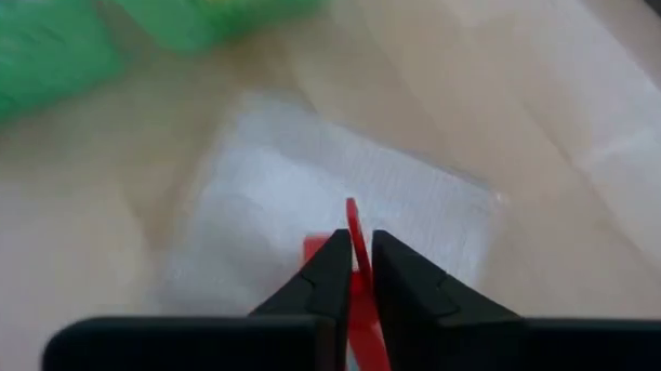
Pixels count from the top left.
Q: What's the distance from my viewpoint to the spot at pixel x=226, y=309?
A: Around 14 cm.
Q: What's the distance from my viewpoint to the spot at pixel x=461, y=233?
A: Around 15 cm.
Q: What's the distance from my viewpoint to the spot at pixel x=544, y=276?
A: Around 15 cm.
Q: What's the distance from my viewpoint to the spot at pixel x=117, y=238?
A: Around 15 cm.
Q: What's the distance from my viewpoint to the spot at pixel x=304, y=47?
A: Around 18 cm.
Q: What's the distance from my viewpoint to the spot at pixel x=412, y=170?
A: Around 16 cm.
